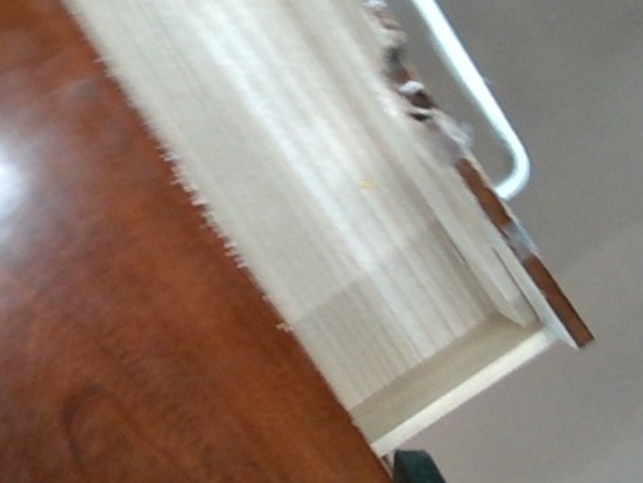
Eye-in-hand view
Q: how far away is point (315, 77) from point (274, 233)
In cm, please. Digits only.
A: 9.8
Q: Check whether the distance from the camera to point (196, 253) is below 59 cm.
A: Yep
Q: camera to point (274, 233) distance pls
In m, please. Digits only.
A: 0.429
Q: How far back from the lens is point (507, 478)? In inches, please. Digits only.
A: 23.3
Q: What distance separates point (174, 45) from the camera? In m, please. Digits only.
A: 0.401
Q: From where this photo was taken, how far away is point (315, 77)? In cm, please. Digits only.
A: 41.5
